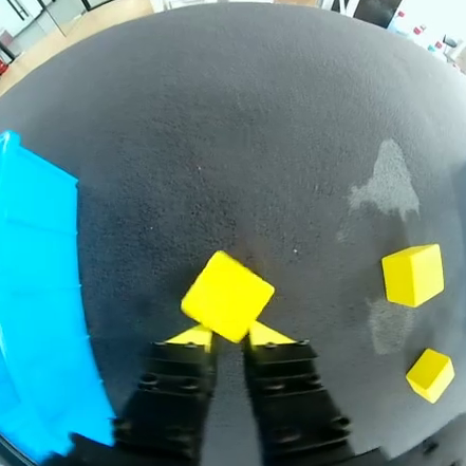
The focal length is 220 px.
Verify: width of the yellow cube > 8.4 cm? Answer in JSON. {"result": false}
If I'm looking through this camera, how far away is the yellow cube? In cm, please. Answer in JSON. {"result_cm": 10.1}
